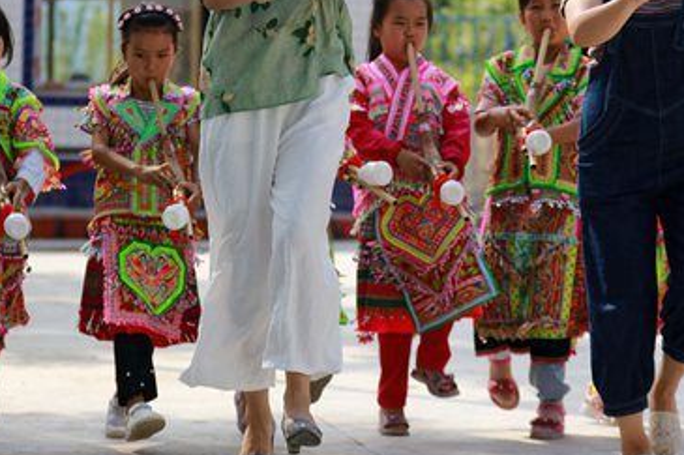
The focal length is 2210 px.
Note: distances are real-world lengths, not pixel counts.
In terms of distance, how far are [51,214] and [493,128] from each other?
40.0 feet

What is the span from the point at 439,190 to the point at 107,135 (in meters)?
1.04

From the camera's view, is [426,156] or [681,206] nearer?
[681,206]

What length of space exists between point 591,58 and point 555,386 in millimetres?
1206

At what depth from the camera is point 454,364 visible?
9.04 meters

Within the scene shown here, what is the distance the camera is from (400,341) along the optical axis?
272 inches

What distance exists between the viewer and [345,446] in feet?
21.2

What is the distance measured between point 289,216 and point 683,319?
1.07 metres

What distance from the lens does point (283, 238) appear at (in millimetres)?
5723

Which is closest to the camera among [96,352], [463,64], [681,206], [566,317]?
[681,206]

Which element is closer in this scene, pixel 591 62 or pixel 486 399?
pixel 591 62

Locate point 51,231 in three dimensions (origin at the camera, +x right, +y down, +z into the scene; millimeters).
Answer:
(-2417, 32, 18352)

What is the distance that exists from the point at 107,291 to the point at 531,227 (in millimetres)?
1376

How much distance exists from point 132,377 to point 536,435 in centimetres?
123

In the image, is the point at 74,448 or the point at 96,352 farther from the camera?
the point at 96,352

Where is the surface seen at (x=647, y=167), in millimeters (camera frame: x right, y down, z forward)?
(799, -157, 5784)

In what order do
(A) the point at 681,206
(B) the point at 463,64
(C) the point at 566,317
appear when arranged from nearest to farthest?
(A) the point at 681,206 < (C) the point at 566,317 < (B) the point at 463,64

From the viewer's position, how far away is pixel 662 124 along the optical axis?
227 inches

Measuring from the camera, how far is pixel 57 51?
68.1 ft

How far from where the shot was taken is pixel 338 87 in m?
5.83

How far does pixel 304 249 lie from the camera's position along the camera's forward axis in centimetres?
573

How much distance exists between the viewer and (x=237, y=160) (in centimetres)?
579

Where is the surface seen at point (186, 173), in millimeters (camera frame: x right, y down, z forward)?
(-482, -168, 6838)
